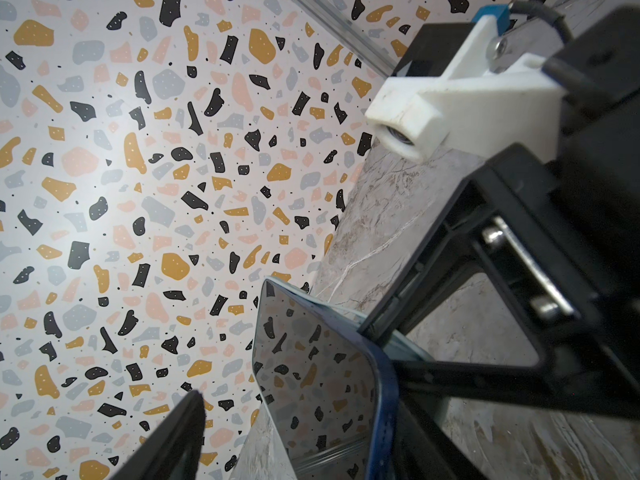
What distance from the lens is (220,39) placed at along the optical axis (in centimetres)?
56.1

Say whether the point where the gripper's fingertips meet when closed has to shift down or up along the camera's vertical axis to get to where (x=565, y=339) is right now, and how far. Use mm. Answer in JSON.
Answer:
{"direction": "up", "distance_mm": 32}

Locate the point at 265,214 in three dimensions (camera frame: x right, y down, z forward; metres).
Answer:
(-0.139, -0.058, 0.660)

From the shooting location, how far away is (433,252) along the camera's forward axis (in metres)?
0.095

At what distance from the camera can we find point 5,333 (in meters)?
0.476

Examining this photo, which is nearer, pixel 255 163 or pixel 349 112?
pixel 255 163

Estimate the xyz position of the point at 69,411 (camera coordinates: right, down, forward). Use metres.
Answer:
(-0.561, 0.359, 0.536)

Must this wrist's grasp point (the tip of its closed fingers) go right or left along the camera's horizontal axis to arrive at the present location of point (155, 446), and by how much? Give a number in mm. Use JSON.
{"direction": "left", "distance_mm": 31}

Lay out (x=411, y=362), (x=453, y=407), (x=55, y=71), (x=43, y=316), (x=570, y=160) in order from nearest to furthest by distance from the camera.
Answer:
(x=570, y=160), (x=411, y=362), (x=453, y=407), (x=55, y=71), (x=43, y=316)

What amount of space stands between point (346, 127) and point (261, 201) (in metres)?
0.283

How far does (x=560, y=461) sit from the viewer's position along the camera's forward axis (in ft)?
0.776

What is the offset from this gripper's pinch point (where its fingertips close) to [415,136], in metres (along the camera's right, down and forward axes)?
(0.049, -0.095, 0.028)

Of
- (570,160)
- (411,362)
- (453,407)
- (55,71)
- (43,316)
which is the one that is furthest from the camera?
(43,316)

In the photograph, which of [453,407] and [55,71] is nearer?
[453,407]

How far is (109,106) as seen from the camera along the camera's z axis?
0.501 metres

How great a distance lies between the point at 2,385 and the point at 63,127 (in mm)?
511

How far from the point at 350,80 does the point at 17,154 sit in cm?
71.5

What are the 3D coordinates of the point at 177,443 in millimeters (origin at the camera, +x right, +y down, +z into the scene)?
(-37, 50, 65)

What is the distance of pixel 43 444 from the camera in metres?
0.521

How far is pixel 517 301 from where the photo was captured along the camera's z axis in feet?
0.253

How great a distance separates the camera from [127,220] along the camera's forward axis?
21.30 inches

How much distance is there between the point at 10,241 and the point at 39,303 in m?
0.126

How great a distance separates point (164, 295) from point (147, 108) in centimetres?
37.9

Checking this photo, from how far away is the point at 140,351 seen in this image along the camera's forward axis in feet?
1.912

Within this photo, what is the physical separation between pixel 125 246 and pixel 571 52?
68.1 cm

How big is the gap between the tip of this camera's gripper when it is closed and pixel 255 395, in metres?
0.734
